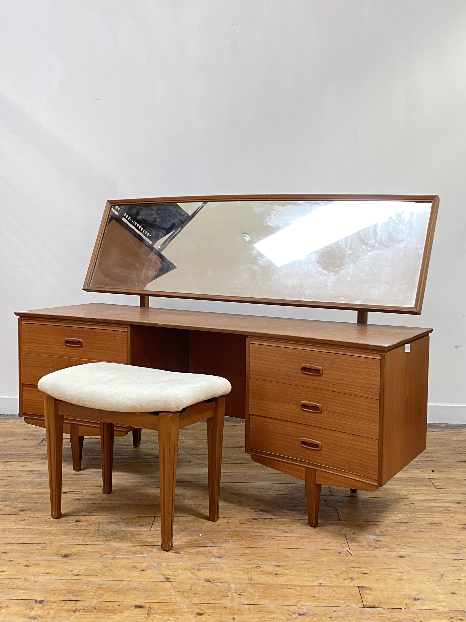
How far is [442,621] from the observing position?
52.4 inches

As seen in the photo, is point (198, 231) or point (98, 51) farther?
point (98, 51)

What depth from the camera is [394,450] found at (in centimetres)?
173

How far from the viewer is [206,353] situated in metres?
2.50

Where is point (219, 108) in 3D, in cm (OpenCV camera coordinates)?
(-7, -110, 300)

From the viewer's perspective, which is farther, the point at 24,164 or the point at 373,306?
the point at 24,164

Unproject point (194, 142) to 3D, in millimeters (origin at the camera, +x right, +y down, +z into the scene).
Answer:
(-213, -919, 3031)

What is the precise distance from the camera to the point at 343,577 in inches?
60.3

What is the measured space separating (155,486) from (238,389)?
1.74 feet

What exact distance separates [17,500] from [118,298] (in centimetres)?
136

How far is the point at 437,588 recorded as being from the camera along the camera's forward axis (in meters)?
1.48

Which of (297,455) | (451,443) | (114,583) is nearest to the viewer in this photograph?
(114,583)

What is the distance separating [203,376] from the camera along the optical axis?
1.79 m

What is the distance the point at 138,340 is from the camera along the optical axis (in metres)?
2.19

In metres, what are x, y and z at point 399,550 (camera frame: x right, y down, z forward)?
(0.51, 0.73, 1.68)

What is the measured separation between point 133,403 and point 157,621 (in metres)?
0.56

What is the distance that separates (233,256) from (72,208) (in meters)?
1.20

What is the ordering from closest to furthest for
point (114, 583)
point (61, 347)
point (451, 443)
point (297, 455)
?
point (114, 583), point (297, 455), point (61, 347), point (451, 443)

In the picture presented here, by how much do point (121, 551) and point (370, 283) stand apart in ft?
4.13

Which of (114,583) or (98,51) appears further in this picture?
(98,51)

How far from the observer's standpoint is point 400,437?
5.82ft

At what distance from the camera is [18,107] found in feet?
10.1

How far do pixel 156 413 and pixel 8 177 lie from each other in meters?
2.08
